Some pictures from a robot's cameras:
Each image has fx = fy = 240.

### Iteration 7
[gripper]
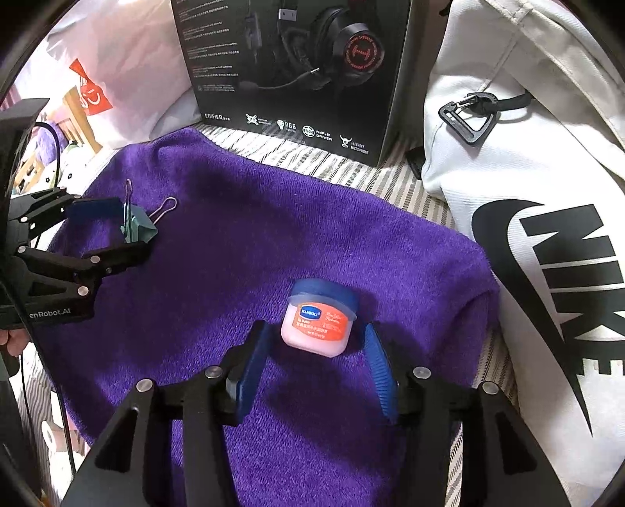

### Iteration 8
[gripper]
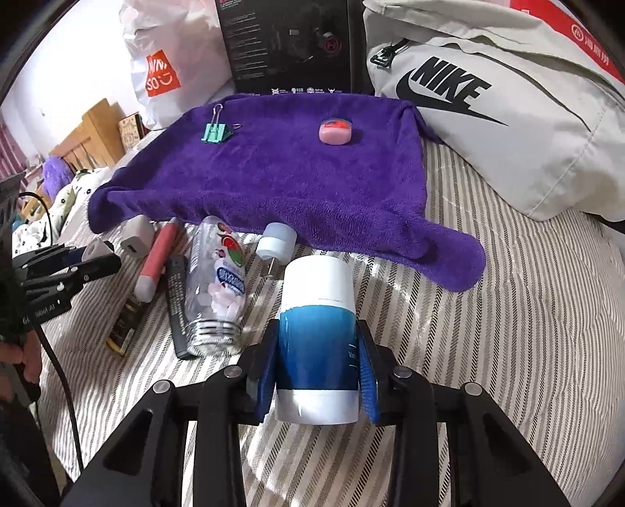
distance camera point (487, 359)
approx. 11.1 centimeters
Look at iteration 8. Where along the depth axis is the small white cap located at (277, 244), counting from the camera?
approx. 14.7 centimeters
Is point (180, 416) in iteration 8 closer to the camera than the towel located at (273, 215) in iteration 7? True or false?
true
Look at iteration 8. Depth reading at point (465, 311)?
approx. 13.0 centimeters
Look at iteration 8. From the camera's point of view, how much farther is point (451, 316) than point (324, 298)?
approx. 3.3 centimeters
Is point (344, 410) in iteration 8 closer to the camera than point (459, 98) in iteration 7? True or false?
true
